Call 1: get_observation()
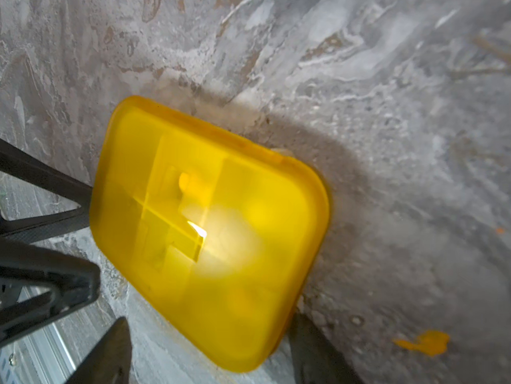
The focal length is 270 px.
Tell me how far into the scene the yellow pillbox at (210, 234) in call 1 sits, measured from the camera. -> about 0.09 meters
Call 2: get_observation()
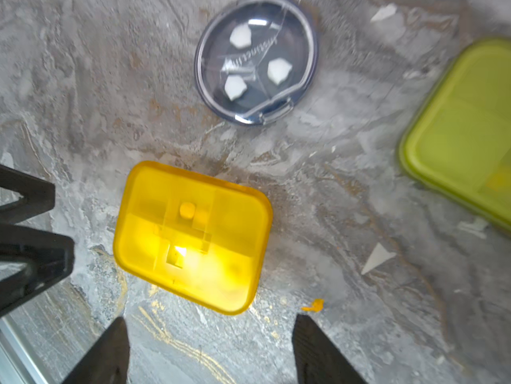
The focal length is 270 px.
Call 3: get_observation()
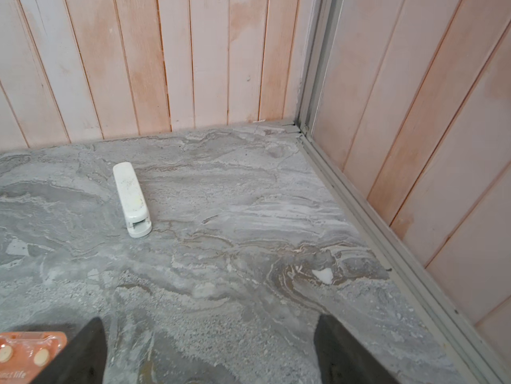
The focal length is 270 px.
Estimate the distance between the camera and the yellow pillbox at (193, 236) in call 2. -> about 0.16 meters
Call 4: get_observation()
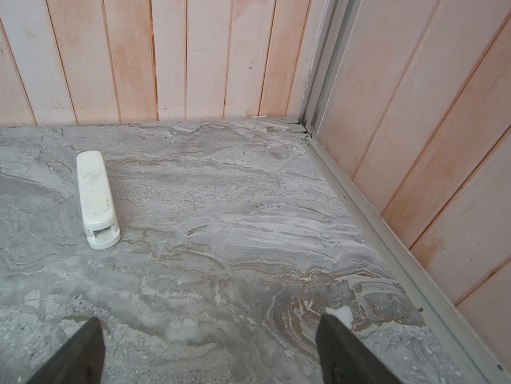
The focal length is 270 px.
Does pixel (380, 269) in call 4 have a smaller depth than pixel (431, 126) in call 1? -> no
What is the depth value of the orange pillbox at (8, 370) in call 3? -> about 0.20 meters
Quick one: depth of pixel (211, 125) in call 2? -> about 0.18 meters
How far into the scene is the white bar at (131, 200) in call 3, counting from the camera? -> about 0.32 meters
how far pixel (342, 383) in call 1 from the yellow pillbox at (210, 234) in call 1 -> about 0.05 meters
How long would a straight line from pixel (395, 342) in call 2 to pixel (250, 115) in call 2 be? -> about 0.14 meters
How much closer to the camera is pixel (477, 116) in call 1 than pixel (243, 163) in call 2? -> 0.10 meters
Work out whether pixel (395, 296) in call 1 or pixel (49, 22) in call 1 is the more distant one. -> pixel (49, 22) in call 1
